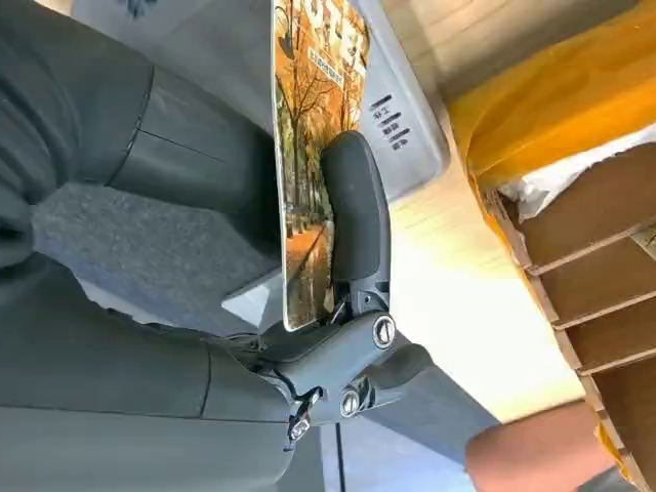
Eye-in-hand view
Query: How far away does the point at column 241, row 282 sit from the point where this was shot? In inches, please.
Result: It's roughly 59.9 inches from the lens.
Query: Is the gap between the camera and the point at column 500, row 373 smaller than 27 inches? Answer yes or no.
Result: yes
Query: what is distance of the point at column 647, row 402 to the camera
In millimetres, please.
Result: Looks like 203 millimetres.
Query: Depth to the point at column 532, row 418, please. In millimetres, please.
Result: Approximately 487 millimetres.
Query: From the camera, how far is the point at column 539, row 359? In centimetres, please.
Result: Approximately 38.5 centimetres.
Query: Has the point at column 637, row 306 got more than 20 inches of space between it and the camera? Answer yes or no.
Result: no
